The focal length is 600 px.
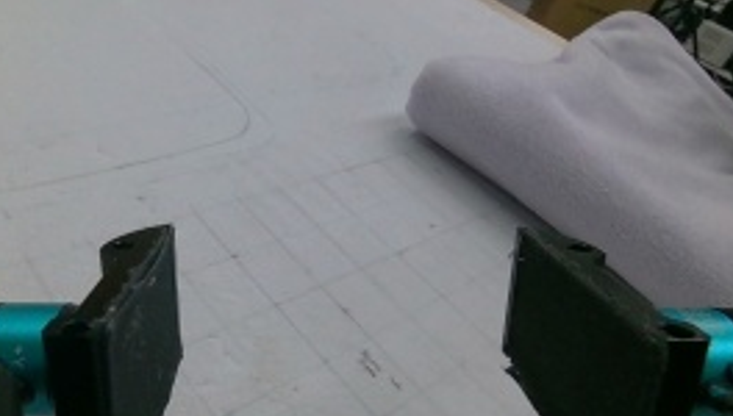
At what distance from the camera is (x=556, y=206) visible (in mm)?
260

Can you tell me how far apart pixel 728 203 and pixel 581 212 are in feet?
0.209

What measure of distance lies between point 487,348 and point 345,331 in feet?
0.166

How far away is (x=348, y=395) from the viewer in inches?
6.74

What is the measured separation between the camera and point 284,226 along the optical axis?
220 mm

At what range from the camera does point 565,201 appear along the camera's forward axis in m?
0.257

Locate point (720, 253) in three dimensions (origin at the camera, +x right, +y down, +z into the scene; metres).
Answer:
(0.126, 0.017, 0.234)

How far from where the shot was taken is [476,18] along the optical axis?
509mm

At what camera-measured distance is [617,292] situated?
8.2cm

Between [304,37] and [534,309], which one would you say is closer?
[534,309]

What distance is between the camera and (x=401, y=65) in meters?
0.376

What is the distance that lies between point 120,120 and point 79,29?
0.079 metres

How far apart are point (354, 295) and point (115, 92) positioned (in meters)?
0.137

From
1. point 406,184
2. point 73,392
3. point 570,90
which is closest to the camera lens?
point 73,392

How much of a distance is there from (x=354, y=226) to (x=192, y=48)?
14.0 centimetres

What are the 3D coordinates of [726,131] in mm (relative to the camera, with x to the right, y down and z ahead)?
(174, -37, 321)

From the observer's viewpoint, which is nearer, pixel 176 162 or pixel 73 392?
pixel 73 392

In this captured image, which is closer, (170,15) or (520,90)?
(520,90)

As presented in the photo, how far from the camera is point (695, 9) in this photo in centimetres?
312.0

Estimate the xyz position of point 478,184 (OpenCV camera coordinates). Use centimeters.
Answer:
(5.1, -1.1, 29.2)

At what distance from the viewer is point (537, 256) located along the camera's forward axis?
0.315ft

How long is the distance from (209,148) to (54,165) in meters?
0.061

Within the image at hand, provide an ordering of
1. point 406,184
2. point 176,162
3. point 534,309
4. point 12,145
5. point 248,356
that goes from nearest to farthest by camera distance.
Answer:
point 534,309 < point 248,356 < point 12,145 < point 176,162 < point 406,184
